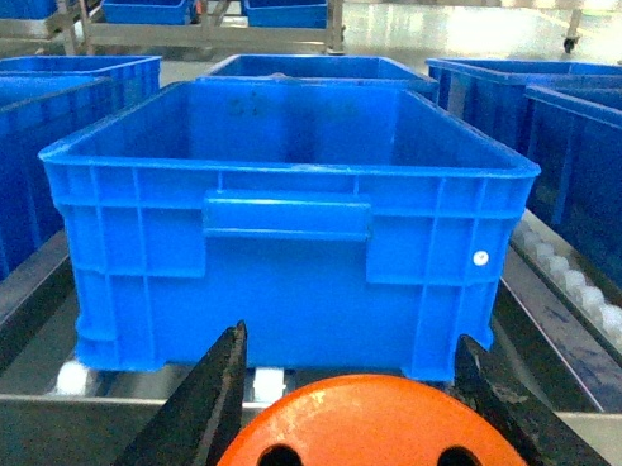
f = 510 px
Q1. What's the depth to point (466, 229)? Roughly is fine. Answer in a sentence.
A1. The z-distance from the camera to point (466, 229) is 33 cm.

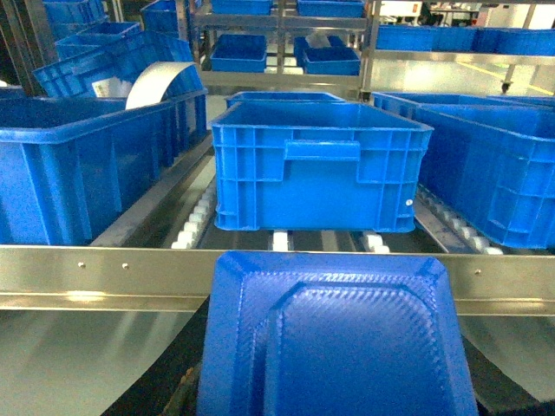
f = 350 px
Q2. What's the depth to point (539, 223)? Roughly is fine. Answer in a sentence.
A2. The z-distance from the camera to point (539, 223) is 50 cm.

